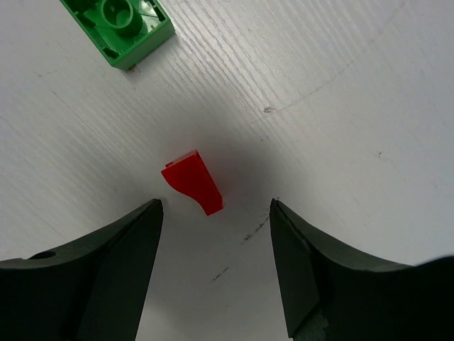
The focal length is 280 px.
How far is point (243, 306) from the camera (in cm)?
17.7
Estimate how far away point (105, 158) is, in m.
0.148
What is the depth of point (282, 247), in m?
0.116
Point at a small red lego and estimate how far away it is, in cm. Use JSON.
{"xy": [193, 182], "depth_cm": 14.0}
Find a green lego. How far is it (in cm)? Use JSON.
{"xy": [124, 28], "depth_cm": 11.3}
